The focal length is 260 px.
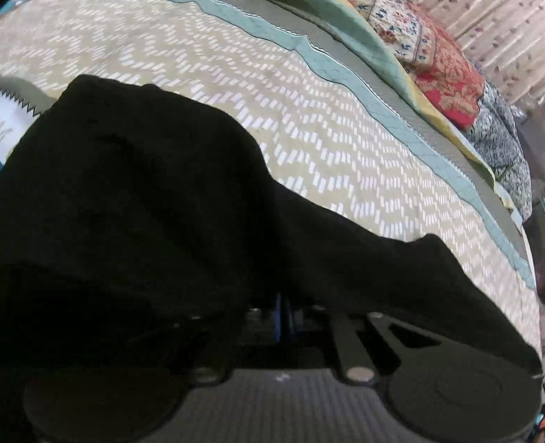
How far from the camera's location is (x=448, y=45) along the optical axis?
453 mm

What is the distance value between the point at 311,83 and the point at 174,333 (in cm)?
31.0

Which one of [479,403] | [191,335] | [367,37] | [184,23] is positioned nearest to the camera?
[479,403]

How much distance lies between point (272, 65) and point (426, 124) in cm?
37.9

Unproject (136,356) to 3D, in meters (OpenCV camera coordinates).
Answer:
(-0.039, 0.038, 0.061)

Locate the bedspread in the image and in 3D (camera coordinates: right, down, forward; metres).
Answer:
[311,115], at (0.039, -0.110, 0.255)

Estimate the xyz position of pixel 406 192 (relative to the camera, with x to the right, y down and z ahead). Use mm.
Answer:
(160, -36, 288)

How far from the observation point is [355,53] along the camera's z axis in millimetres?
427

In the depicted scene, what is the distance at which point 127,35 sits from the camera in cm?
19.1

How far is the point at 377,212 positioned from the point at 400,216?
0.128 feet

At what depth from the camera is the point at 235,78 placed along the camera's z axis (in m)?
0.221

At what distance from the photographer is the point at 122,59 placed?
6.70 inches

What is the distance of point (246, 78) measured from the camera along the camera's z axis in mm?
230

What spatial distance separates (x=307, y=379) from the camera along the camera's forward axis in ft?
0.185

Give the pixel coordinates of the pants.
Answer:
[133,203]

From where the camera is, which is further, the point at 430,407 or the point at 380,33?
the point at 380,33

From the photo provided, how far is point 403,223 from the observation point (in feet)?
0.839

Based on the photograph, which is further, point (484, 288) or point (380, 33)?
point (380, 33)

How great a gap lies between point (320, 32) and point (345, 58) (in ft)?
0.257
